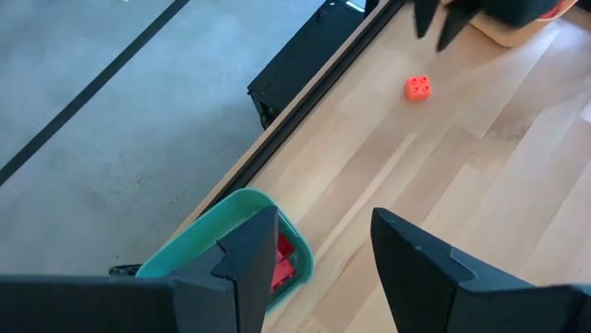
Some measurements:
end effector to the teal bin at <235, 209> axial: 10.9 in
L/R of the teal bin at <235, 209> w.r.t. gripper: left
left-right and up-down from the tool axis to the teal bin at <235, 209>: left: 3.9 in and down: 5.5 in
